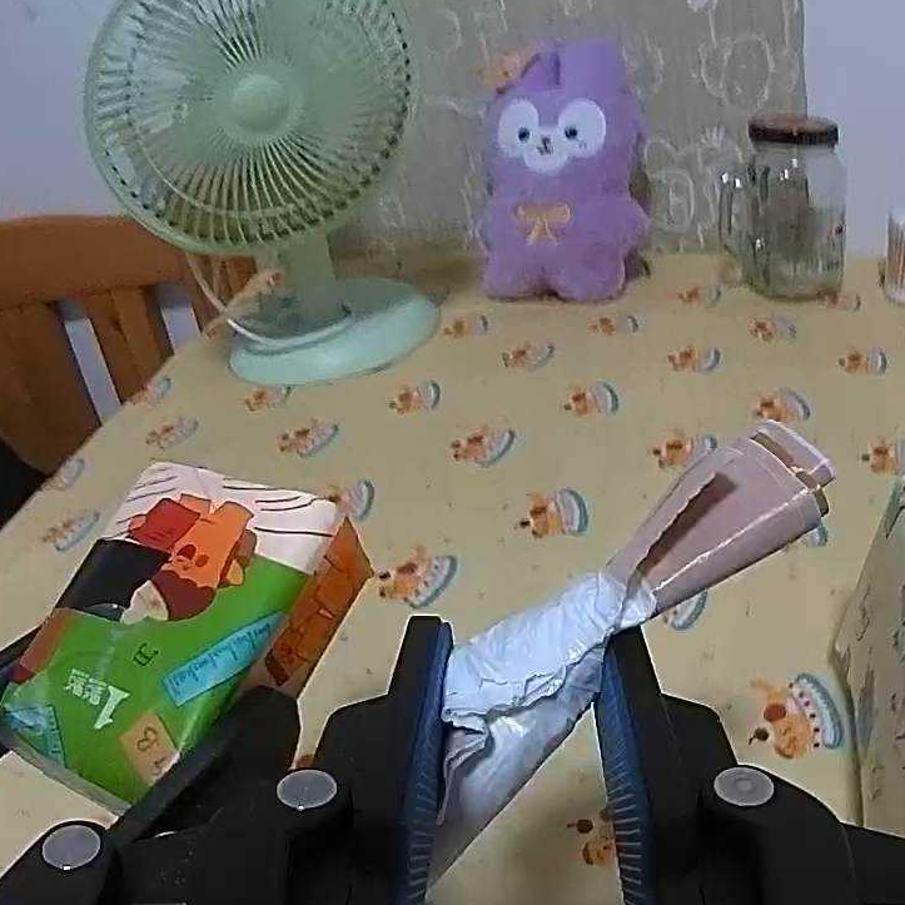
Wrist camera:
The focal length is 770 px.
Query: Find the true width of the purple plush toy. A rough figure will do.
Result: 119 millimetres
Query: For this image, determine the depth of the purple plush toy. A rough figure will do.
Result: 589 millimetres
